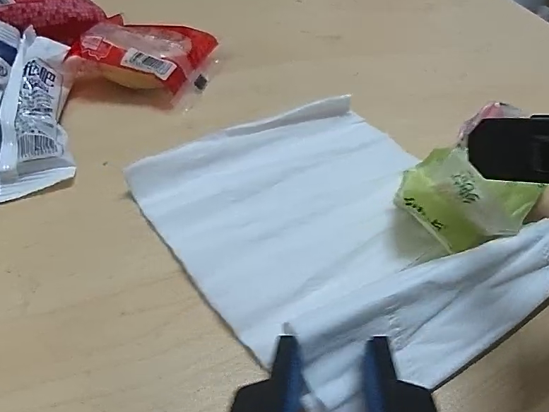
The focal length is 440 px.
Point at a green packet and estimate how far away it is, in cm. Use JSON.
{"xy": [467, 209], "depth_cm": 15.0}
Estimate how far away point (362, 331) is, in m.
0.126
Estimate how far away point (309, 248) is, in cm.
15.7
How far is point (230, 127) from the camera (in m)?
0.192
